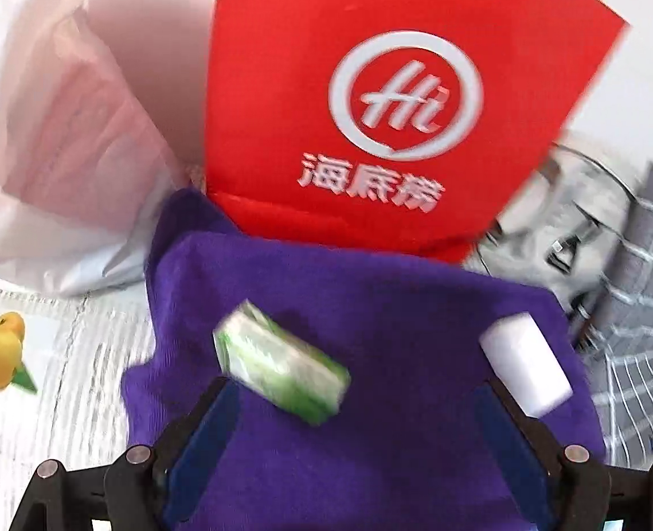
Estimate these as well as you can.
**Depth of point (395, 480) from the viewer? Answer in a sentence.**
It's about 19.8 cm away.

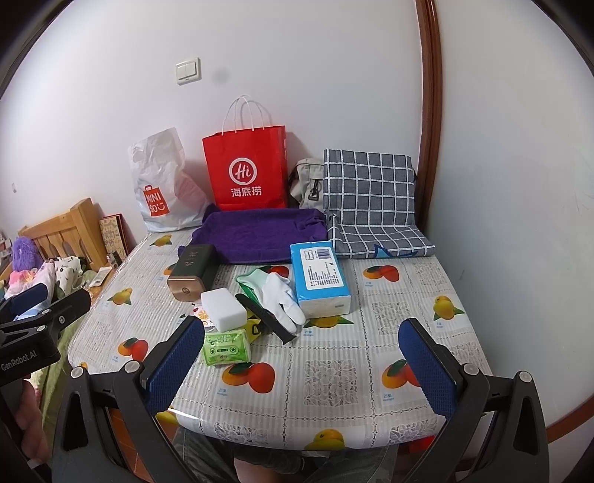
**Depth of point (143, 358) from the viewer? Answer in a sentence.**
It's about 31.4 cm away.

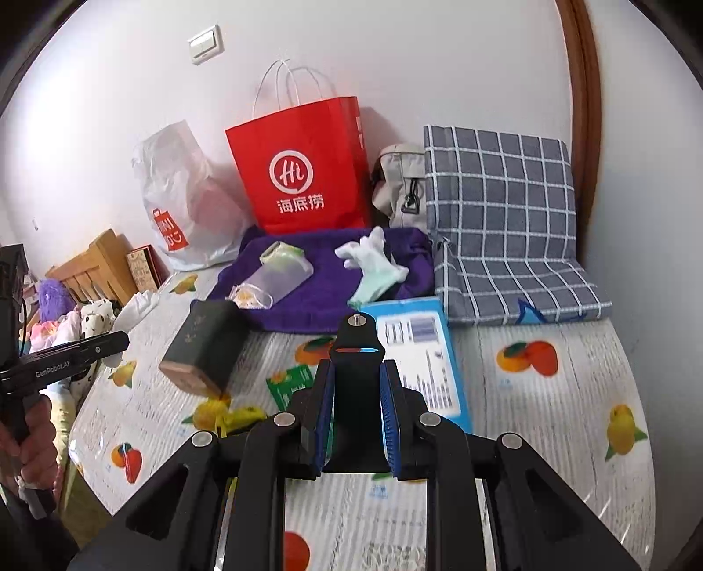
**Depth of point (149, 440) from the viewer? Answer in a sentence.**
It's about 24.7 cm away.

